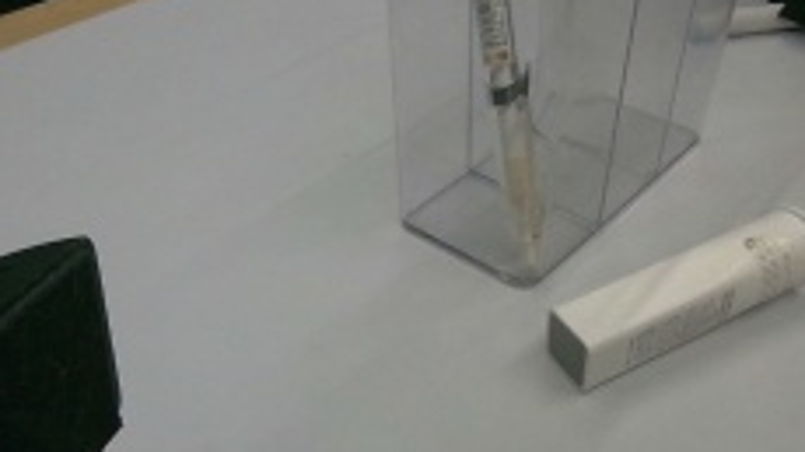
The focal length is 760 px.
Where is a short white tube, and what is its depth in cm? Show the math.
Pixel: (687, 299)
Endpoints: (671, 262), (702, 332)
Apparent span = sqrt((702 - 671)^2 + (332 - 262)^2) = 77 px
Physical span ≈ 2.3 cm
Depth = focal length * physical span / apparent span = 760 * 2.3 / 77 = 22.7 cm
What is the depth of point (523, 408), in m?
0.21
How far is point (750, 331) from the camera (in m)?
0.23
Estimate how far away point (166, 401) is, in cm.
22.1
